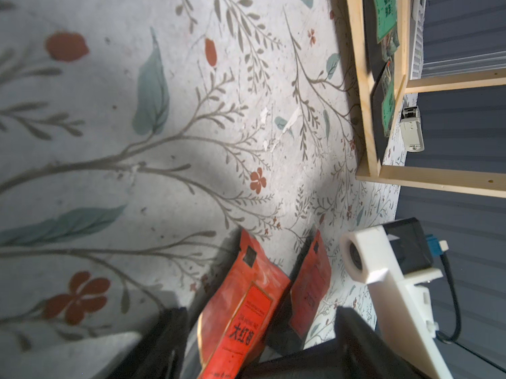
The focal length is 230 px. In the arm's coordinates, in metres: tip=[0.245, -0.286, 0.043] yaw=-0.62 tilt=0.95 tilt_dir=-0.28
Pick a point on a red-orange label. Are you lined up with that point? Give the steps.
Red-orange label: pixel (237, 341)
Going straight down, the gripper lands at: (215, 294)
Error right in the image ≈ 0.012 m
Error up in the image ≈ -0.032 m
Image right, in the arm's axes = (cos(yaw), sin(yaw)) = (cos(-0.62), sin(-0.62)) = (0.814, -0.581)
Image up, in the arm's axes = (-sin(yaw), cos(yaw)) = (0.581, 0.814)
Move = error right * image right + error up * image up = 0.012 * (0.814, -0.581) + (-0.032) * (0.581, 0.814) = (-0.009, -0.033) m
Goal = tip + move = (0.245, -0.286) + (-0.009, -0.033) = (0.236, -0.319) m
Length of the move = sqrt((-0.009)^2 + (-0.033)^2) = 0.034 m
Lined up (within 0.02 m)? 0.034 >= 0.02, so no
